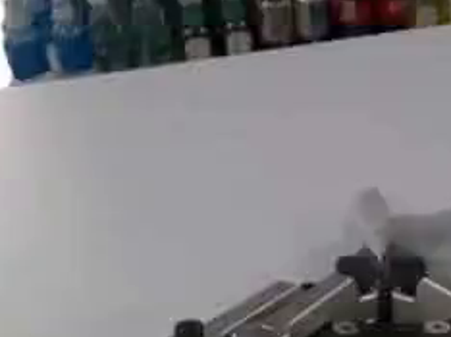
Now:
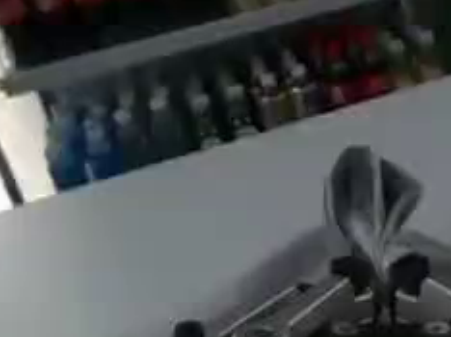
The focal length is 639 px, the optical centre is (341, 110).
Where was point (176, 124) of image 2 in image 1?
[159, 16]
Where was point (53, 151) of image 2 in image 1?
[11, 25]
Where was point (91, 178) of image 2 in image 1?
[54, 67]
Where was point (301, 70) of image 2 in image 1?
out of view
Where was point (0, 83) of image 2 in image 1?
out of view
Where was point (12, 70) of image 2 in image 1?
out of view
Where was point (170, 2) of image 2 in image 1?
out of view
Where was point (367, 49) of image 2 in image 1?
out of view
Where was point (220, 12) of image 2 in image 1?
out of view
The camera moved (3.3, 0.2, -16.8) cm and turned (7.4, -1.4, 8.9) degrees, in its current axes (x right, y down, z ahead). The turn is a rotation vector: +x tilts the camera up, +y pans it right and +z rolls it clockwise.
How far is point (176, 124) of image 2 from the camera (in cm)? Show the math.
In image 1: (159, 16)
Lens distortion: small
Without the rotation = (159, 16) rotated by (-7.4, 1.4, -8.9) degrees = (171, 127)
Shift in x = 171 − 176 = -5 px, too small to triangulate
Depth by eye ≈ 129.9 cm
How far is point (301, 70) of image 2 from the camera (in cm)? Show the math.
In image 1: out of view, so can't triangulate
Depth by eye ≈ 134.4 cm
